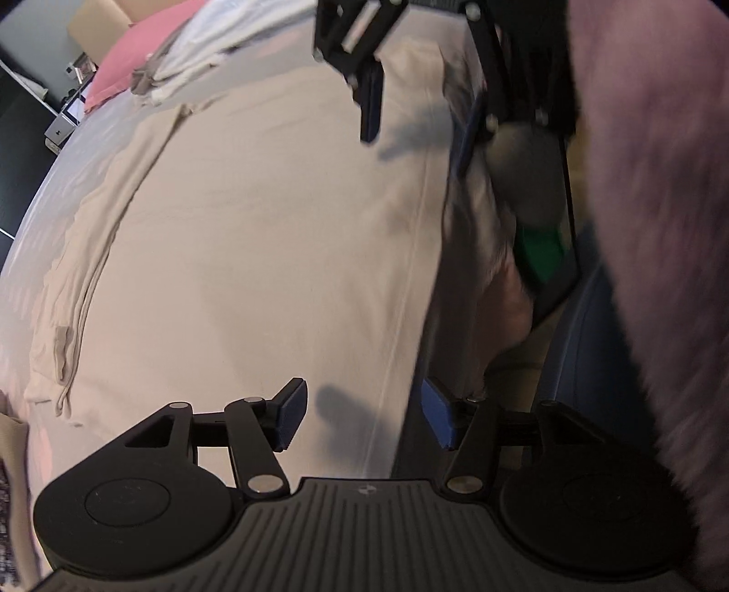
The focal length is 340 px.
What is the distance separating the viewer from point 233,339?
0.648 ft

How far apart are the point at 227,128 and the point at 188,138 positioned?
78 millimetres

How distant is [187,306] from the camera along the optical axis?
0.223 m

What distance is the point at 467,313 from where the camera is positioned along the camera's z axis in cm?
18.4

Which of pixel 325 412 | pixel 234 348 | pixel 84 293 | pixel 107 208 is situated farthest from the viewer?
pixel 107 208

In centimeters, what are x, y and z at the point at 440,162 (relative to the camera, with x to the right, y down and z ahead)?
(4.7, -8.9, 19.7)

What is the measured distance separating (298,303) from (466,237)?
10.4 centimetres

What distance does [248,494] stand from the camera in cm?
5.6

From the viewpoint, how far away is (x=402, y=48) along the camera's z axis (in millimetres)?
258

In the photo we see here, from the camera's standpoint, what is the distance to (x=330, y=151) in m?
0.231

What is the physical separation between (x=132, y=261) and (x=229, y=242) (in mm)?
139

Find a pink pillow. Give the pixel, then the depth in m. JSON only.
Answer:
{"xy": [119, 73], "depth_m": 0.812}

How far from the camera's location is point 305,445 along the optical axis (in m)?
0.162

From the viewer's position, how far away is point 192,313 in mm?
218

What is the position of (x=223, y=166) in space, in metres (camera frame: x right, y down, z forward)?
(-0.131, -0.127, 0.275)

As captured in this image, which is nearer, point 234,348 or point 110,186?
point 234,348

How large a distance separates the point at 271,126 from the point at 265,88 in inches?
3.79

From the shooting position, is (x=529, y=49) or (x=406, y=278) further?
(x=406, y=278)
